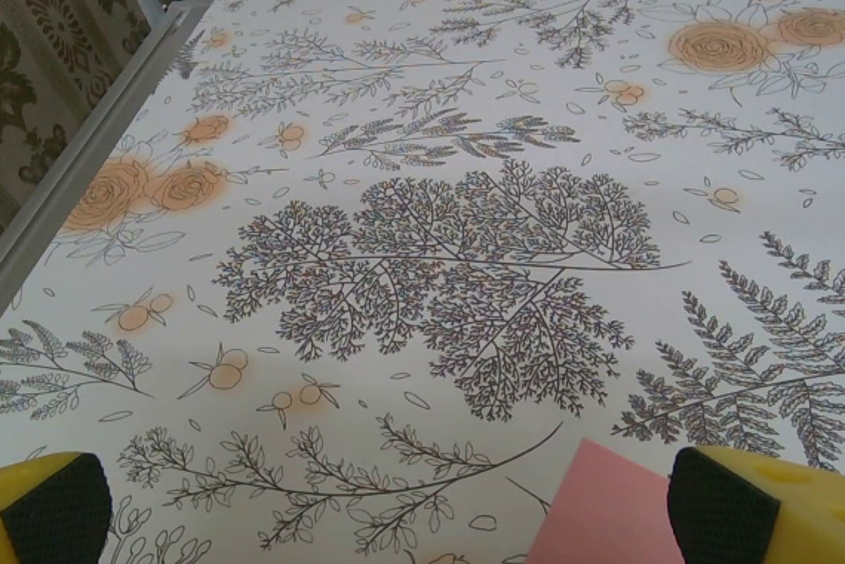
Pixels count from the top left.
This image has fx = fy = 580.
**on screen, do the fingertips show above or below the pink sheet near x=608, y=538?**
above

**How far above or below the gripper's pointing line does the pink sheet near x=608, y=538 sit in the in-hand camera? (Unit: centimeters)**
down 5.2 cm

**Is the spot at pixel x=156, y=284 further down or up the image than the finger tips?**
up

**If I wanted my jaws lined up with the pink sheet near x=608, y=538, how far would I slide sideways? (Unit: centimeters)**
right 5.6 cm

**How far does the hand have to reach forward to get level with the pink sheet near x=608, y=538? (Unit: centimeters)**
3.0 cm

